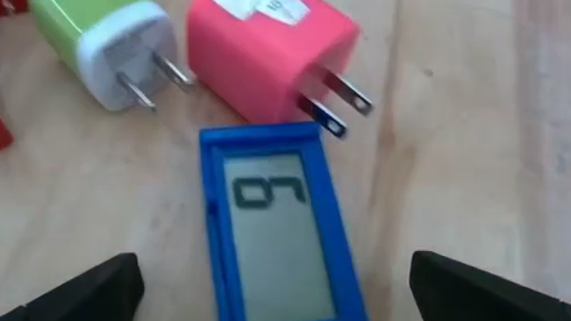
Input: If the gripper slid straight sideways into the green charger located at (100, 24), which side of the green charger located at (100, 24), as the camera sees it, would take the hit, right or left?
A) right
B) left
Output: A) right
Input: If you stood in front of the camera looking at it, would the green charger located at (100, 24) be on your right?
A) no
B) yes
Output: B) yes
